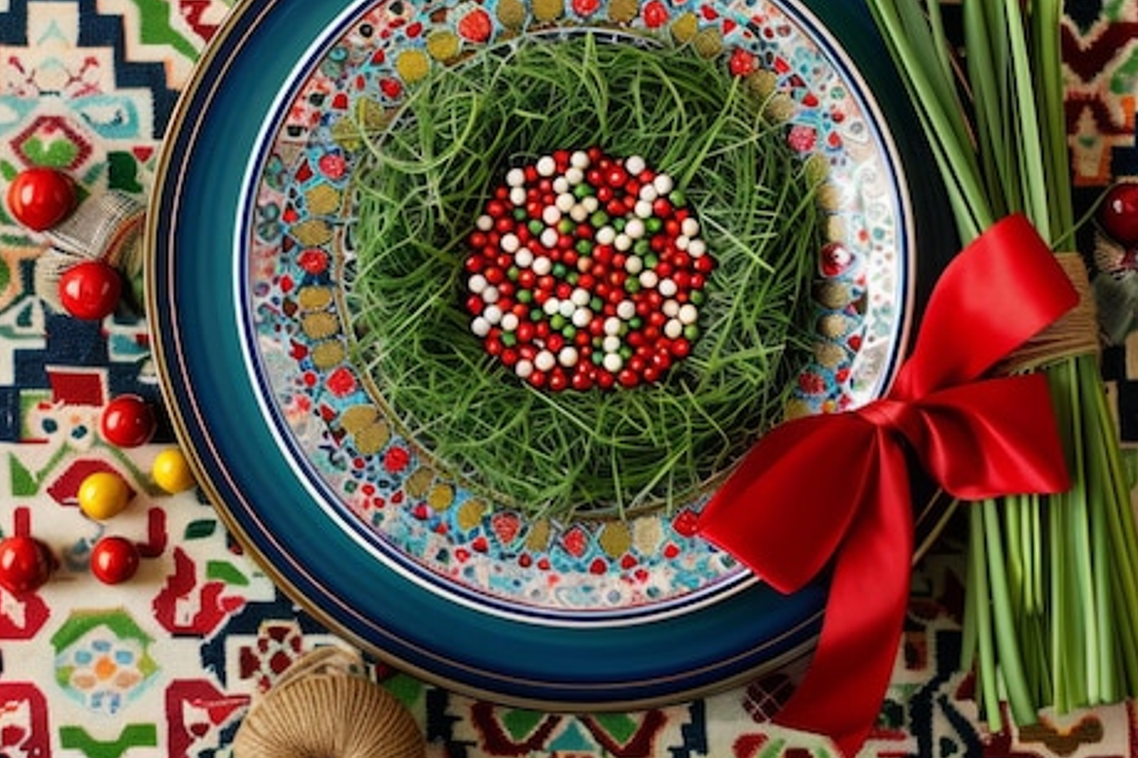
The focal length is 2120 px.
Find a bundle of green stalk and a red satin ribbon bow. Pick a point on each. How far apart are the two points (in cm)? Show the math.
Bundle of green stalk: pixel (988, 177), depth: about 73.0 cm
Red satin ribbon bow: pixel (871, 469), depth: about 71.1 cm
Difference in the image plane: about 10.8 cm
Depth difference = 73.0 - 71.1 = 1.9 cm
Straight-line distance = sqrt(difference in the image plane^2 + depth difference^2) = sqrt(10.8^2 + 1.9^2) = 11.0 cm
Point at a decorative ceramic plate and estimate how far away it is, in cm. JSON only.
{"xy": [306, 263], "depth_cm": 73.7}
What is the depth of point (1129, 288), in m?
0.752
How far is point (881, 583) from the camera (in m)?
0.711
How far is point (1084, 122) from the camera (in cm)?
76.5
